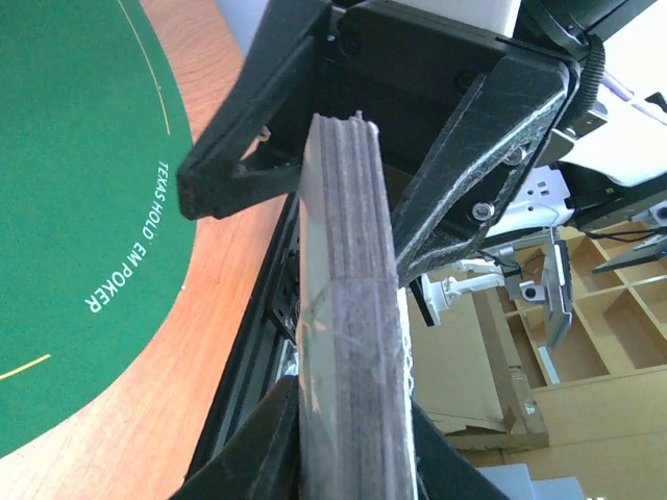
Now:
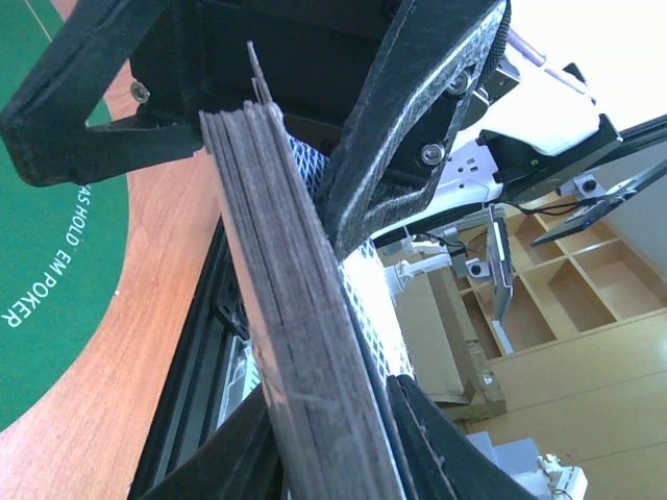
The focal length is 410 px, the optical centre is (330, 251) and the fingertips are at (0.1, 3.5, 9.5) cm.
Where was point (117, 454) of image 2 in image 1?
[174, 445]
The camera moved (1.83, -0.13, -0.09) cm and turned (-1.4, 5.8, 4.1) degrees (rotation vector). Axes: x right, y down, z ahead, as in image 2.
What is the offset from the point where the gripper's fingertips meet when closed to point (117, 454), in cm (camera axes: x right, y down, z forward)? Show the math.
Same point in image 1: (174, 445)
Lens distortion: small, but there's too little parallax to triangulate reliably
Depth by eye ≈ 28.0 cm
Right of the camera ≈ -14.8 cm
Down from the camera ≈ 14.1 cm
Offset = (right, down, depth) − fingertips = (-14.8, 14.1, 28.0) − (0.1, 3.5, 9.5) = (-14.9, 10.6, 18.5) cm
Is that point where the fingertips would close? no
